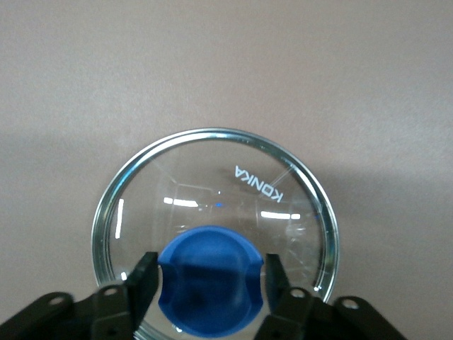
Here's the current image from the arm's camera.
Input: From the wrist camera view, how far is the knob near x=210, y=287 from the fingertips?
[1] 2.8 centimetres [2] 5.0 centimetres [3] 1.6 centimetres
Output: 3
